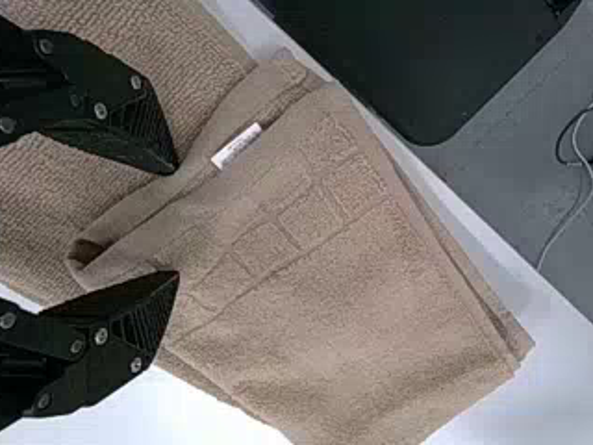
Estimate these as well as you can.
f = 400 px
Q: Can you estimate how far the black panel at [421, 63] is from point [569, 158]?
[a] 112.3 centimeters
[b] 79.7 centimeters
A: [b] 79.7 centimeters
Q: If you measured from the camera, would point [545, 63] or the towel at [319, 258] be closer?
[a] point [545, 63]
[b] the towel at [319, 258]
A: [b] the towel at [319, 258]
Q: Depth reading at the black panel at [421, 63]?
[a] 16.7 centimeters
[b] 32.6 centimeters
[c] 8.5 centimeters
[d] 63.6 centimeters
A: [d] 63.6 centimeters
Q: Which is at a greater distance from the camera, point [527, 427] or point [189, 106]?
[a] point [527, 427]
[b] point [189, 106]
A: [a] point [527, 427]
